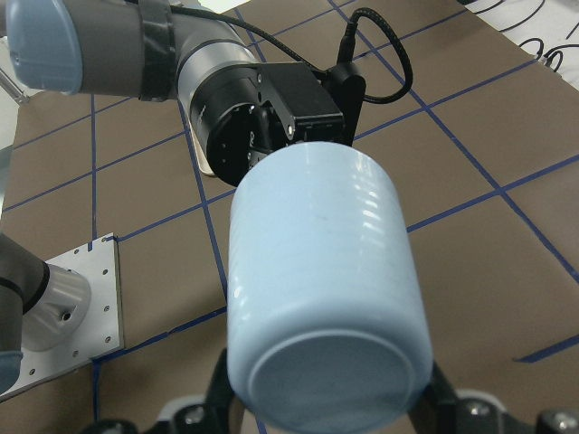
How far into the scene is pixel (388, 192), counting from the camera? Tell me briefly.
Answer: The estimated depth of pixel (388, 192) from the camera is 16.2 centimeters.
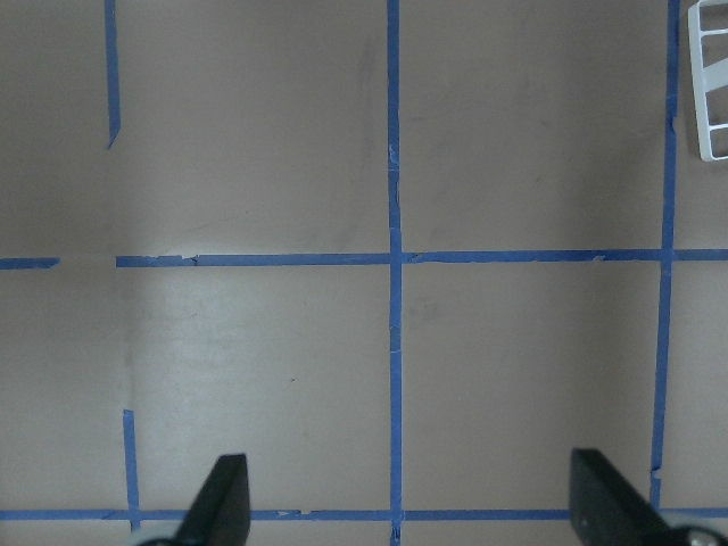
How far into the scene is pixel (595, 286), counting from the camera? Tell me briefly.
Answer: The estimated depth of pixel (595, 286) from the camera is 46.7 centimeters.
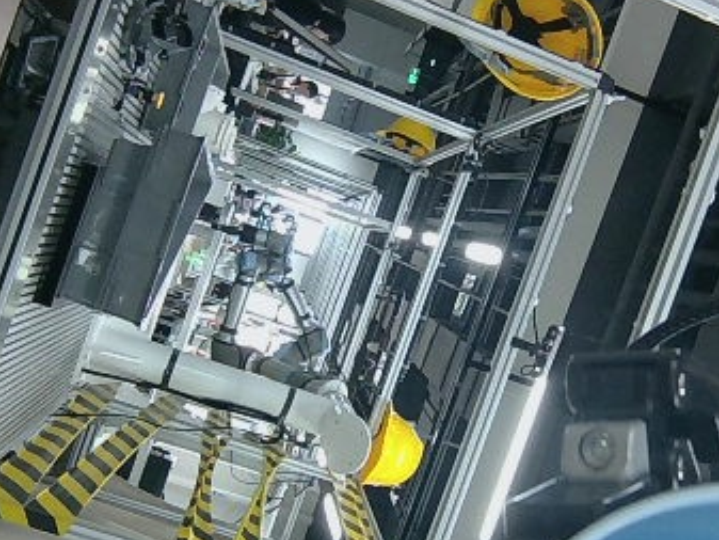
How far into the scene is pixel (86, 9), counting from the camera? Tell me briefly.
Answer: The estimated depth of pixel (86, 9) from the camera is 176.4 centimeters.
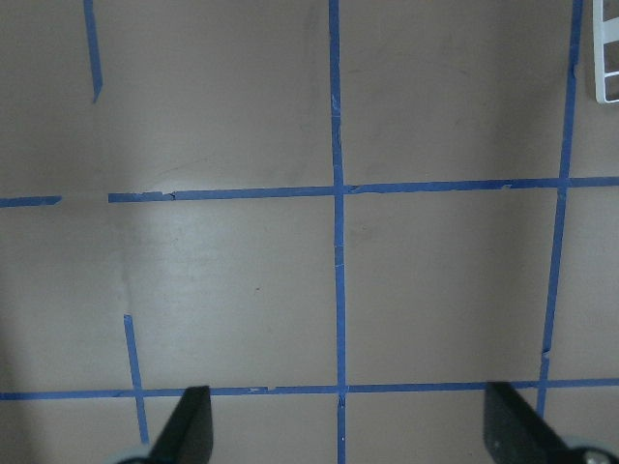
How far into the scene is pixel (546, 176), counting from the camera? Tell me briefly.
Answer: The estimated depth of pixel (546, 176) from the camera is 47.4 centimeters.
